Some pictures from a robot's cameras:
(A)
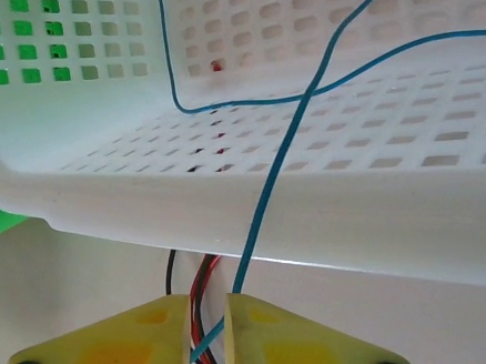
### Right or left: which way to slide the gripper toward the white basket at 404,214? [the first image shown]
Right.

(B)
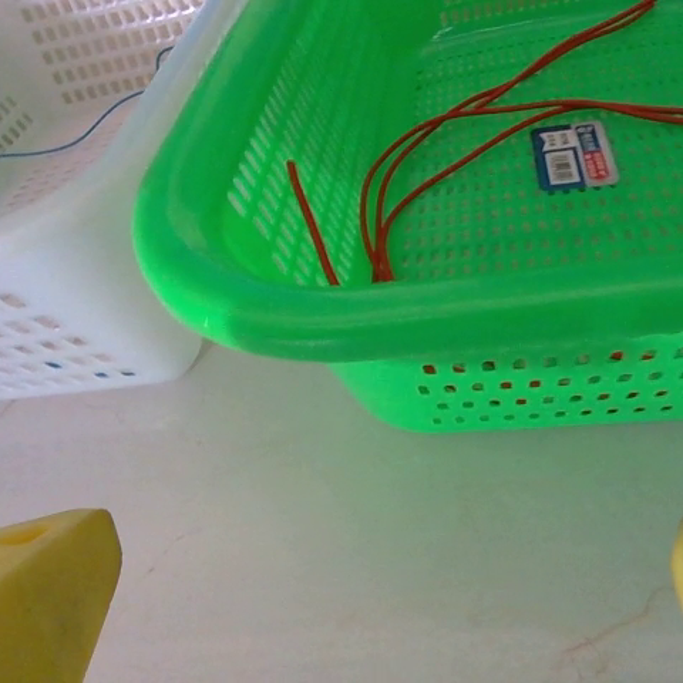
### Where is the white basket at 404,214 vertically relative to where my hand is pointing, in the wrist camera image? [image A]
Up by 2.9 centimetres.

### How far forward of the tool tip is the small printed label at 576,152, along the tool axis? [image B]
20.9 centimetres.

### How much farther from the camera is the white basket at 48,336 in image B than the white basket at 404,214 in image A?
10.0 centimetres.

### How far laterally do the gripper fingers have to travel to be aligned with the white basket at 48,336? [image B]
Left by 11.0 centimetres.

